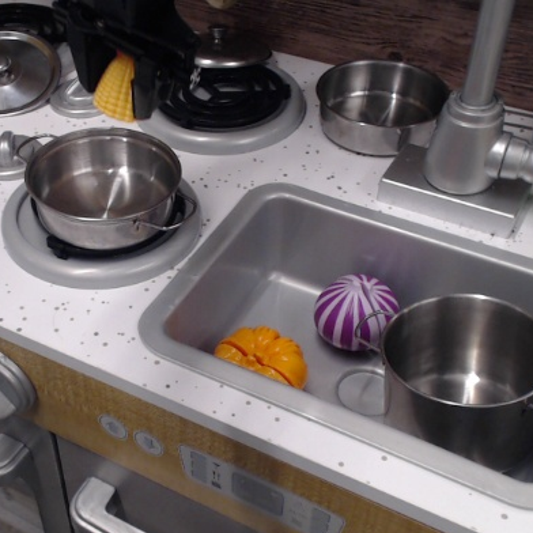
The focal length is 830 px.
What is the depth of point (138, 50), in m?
0.484
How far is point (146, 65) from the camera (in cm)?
47.4
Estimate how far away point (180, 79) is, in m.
0.481
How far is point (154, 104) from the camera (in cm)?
50.0
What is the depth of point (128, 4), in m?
0.451
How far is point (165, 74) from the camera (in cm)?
48.4
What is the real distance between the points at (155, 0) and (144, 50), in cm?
2.8
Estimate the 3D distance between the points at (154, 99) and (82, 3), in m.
0.069
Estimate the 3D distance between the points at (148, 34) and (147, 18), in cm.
1.3
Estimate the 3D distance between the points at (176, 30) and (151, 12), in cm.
1.9
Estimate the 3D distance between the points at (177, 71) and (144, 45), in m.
0.026
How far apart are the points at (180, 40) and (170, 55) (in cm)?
1.6
